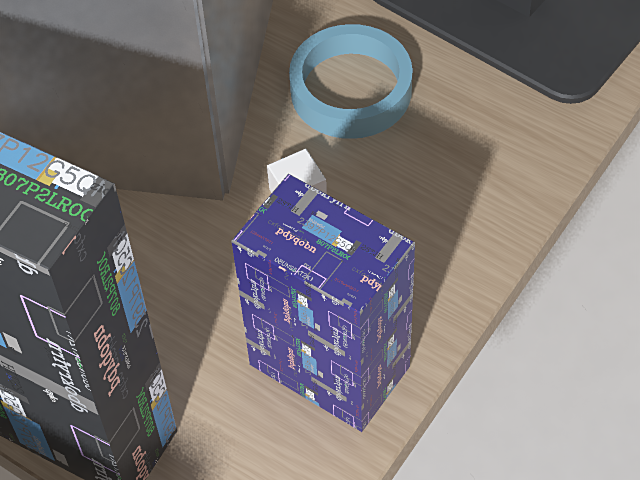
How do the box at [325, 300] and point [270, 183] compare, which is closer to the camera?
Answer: the box at [325, 300]
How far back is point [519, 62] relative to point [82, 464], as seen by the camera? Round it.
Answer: 0.20 meters
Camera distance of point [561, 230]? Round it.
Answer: 1.12 meters
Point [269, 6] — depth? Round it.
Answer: 1.21 meters
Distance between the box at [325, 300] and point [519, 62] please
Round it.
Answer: 0.37 meters
